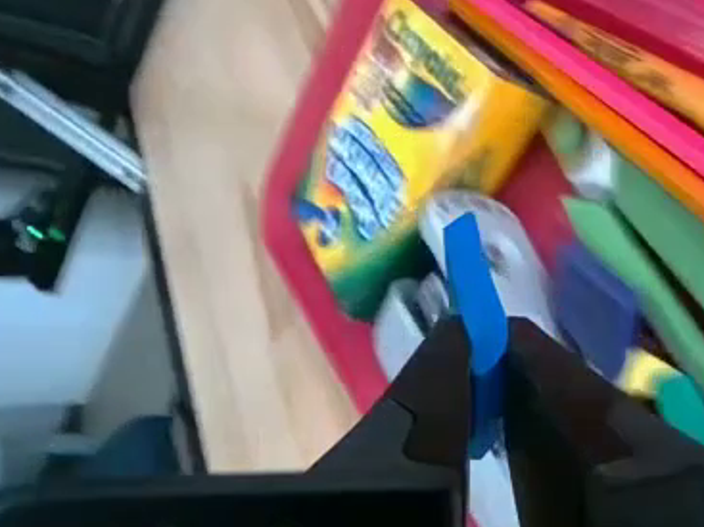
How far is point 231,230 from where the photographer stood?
0.381 m

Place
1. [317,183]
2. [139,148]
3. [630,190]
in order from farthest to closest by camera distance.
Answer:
[139,148], [317,183], [630,190]

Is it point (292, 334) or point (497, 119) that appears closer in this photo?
point (497, 119)

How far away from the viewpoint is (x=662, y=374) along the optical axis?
0.139 meters

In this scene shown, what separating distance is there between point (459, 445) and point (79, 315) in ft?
11.235

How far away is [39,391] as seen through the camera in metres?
3.365

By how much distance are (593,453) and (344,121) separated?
188 millimetres

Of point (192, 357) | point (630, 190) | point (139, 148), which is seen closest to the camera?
point (630, 190)

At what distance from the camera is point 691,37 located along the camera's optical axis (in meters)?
0.149

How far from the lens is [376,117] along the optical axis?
21.6cm

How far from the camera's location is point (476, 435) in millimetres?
92

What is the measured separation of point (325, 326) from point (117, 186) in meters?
0.418

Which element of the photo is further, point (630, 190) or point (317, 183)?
point (317, 183)

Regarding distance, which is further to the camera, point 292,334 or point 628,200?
point 292,334

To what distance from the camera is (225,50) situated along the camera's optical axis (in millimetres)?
415

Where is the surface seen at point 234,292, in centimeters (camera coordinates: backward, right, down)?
(-36.9, -6.6, 1.6)

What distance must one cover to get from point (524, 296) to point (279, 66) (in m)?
0.231

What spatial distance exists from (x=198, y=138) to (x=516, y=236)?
30.5cm

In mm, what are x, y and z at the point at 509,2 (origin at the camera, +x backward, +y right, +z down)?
(-190, 50, -83)

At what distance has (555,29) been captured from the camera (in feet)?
0.579

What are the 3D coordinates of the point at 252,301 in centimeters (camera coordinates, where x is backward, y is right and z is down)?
(-35.0, -5.3, 2.1)

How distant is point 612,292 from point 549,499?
0.303 feet

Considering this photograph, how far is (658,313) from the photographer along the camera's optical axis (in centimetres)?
14.6
